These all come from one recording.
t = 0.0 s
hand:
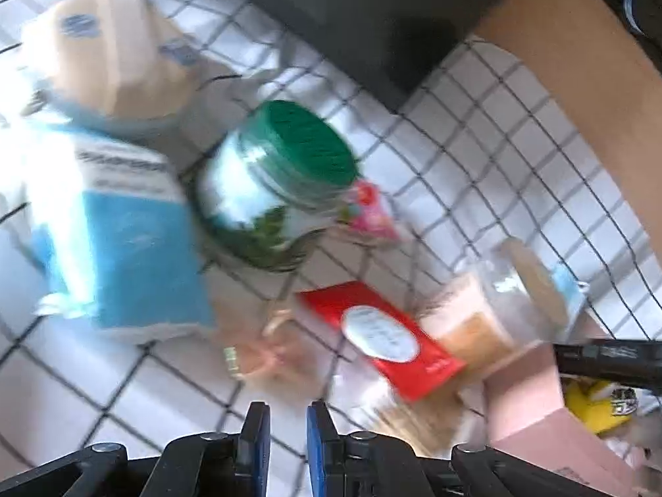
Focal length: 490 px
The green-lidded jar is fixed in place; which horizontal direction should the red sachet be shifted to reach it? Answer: Left.
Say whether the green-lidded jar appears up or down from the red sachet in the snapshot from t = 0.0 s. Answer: Up.
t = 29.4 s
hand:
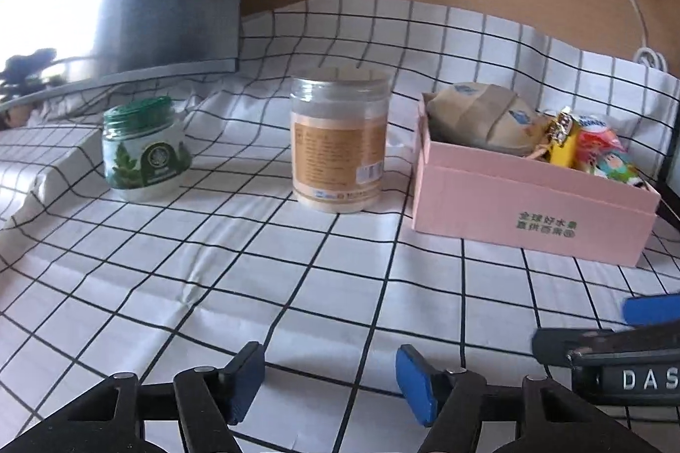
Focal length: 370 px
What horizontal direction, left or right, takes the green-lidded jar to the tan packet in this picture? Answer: Right.
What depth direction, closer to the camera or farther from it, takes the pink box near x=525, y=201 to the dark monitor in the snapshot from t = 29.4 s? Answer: Farther.
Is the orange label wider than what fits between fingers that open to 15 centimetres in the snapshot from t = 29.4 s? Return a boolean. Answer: False
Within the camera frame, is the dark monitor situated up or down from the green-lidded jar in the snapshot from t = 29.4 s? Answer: Up.
